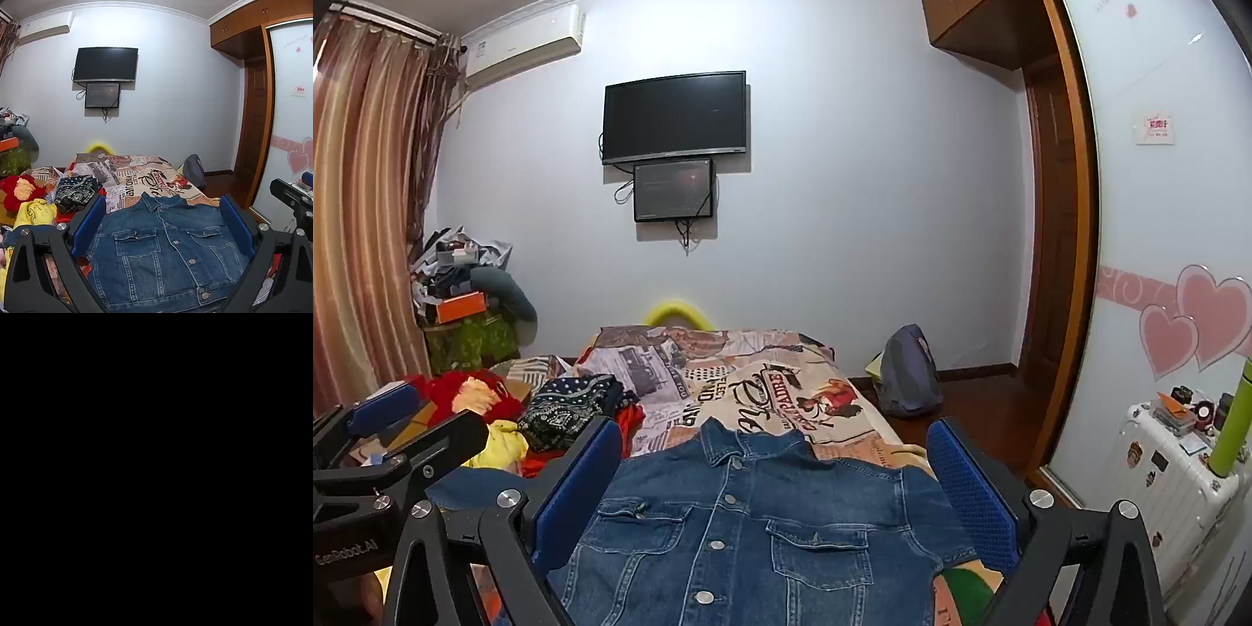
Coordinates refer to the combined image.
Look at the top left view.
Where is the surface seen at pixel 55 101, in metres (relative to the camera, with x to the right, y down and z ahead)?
(-1.169, -0.630, 1.337)

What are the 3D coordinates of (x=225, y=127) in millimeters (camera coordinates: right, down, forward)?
(1070, -451, 2092)

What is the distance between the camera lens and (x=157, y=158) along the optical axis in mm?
1182

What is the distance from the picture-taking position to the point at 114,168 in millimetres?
969

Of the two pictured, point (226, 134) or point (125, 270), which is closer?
point (125, 270)

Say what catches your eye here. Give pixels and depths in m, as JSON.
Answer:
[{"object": "bed", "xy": [138, 178], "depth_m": 0.875}]

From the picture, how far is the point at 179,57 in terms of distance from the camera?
158.1 centimetres

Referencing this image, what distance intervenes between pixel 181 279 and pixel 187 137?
6.033 feet

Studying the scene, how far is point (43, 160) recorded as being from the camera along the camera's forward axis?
4.848ft

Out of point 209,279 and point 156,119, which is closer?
point 209,279

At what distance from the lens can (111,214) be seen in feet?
1.694

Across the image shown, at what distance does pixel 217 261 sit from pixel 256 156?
201.4 centimetres

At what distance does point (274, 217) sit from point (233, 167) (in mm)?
1707

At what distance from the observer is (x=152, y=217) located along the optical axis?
0.507 m

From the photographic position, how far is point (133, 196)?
0.646 metres

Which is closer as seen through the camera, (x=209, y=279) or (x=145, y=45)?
(x=209, y=279)

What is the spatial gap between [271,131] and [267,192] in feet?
1.812

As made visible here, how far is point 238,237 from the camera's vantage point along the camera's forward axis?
0.083 metres
